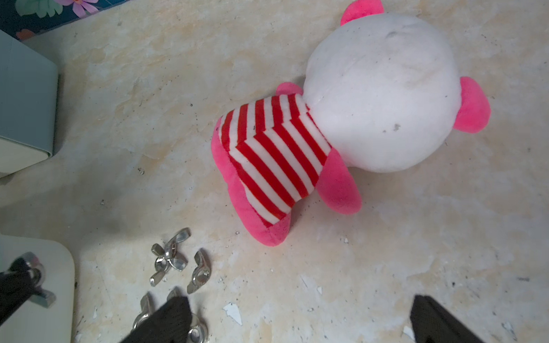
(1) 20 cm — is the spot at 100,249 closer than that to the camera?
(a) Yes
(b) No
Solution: (b)
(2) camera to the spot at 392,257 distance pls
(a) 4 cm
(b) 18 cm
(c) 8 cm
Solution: (b)
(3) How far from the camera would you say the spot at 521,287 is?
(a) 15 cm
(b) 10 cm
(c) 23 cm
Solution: (a)
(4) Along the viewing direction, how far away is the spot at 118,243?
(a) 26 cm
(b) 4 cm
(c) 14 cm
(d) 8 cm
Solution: (a)
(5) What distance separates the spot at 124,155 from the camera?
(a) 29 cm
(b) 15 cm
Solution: (a)
